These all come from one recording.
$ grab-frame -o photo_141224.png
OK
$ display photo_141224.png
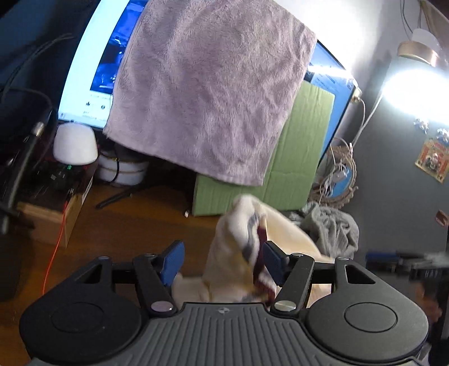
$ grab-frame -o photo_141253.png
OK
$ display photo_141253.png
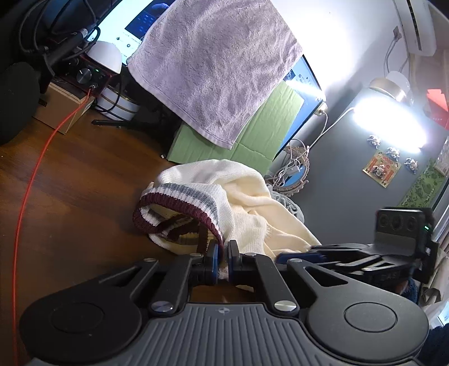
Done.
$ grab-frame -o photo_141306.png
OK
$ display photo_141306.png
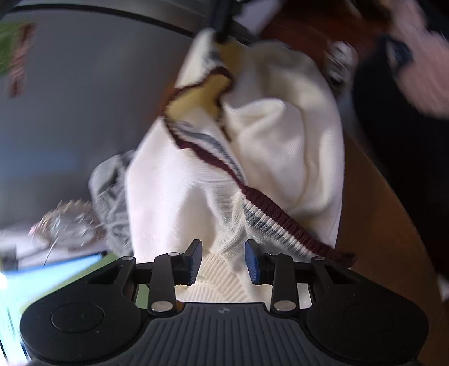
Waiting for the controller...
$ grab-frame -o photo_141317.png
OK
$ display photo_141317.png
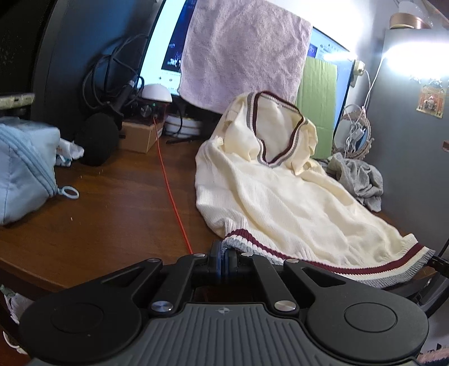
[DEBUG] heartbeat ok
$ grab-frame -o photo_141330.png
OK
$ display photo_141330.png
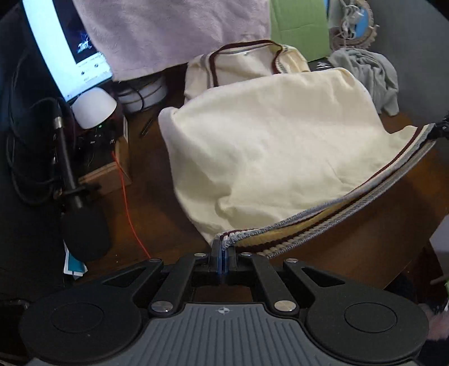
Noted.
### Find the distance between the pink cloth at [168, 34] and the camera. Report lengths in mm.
I'd estimate 249 mm.

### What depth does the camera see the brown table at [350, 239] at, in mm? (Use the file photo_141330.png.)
237 mm, roughly.

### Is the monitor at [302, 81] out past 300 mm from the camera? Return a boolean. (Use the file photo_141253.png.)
true

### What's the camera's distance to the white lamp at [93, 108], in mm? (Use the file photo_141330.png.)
Its depth is about 231 mm.

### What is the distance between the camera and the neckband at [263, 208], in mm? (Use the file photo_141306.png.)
About 132 mm from the camera.

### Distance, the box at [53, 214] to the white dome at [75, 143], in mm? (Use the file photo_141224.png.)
Around 88 mm, point to point.

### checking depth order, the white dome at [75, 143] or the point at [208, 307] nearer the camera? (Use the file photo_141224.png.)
Going with the point at [208, 307].

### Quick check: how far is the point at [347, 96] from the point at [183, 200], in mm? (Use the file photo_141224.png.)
Roughly 490 mm.

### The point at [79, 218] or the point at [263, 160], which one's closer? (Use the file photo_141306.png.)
The point at [263, 160] is nearer the lens.

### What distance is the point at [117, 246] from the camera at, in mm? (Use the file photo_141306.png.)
About 351 mm.

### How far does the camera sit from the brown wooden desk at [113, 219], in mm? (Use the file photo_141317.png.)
The camera is 181 mm from the brown wooden desk at [113, 219].

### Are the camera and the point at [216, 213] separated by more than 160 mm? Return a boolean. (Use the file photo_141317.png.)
true

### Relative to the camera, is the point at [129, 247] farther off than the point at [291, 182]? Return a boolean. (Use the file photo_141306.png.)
true

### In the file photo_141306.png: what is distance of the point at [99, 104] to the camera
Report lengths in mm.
The camera is 285 mm from the point at [99, 104].

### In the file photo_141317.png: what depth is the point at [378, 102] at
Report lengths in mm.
Its depth is about 532 mm.

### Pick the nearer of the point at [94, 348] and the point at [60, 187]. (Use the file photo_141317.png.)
Pretty sure it's the point at [94, 348].

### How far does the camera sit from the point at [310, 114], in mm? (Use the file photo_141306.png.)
Roughly 140 mm from the viewpoint.

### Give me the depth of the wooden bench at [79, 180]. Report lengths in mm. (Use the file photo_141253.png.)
It's 175 mm away.

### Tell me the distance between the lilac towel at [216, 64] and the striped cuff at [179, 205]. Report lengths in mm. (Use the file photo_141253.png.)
Estimated: 346 mm.

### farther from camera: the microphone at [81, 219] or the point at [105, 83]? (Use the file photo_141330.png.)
The farther one is the point at [105, 83].

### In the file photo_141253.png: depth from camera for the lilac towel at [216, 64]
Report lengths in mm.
Looks like 363 mm.

